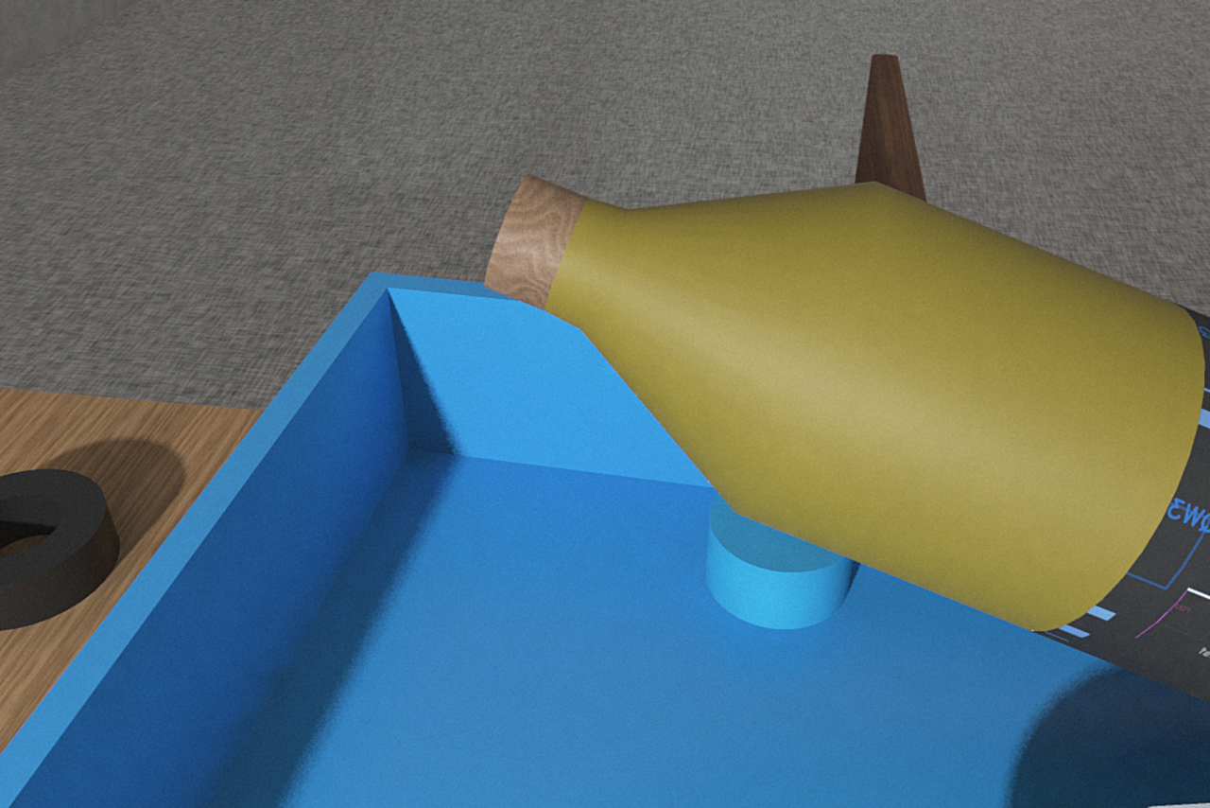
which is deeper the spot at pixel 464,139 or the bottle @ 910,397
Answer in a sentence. Between the spot at pixel 464,139 and the bottle @ 910,397, the one lying at greater depth is the spot at pixel 464,139.
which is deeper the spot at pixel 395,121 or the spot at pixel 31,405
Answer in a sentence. Between the spot at pixel 395,121 and the spot at pixel 31,405, the one lying at greater depth is the spot at pixel 395,121.
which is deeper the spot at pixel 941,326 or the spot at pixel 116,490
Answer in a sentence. Between the spot at pixel 941,326 and the spot at pixel 116,490, the one lying at greater depth is the spot at pixel 116,490.
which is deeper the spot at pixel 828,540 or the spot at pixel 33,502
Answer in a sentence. Between the spot at pixel 828,540 and the spot at pixel 33,502, the one lying at greater depth is the spot at pixel 33,502.
